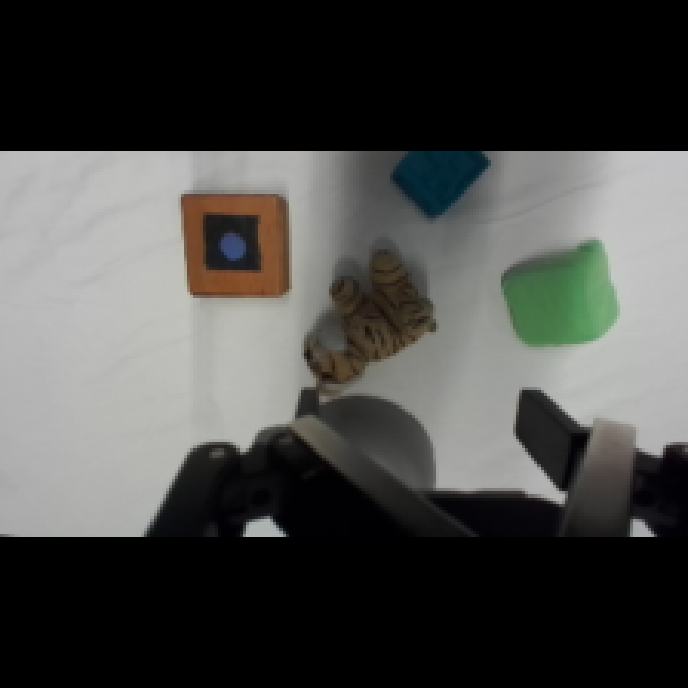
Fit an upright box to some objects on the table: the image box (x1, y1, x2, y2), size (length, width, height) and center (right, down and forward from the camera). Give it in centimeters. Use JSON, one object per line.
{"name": "tiger plush toy", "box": [304, 252, 436, 396], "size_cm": [13.1, 8.5, 7.8], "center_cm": [1.4, -1.8, 35.0]}
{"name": "green block", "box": [504, 240, 620, 347], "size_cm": [9.8, 8.6, 3.7], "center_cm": [21.4, -4.5, 36.0]}

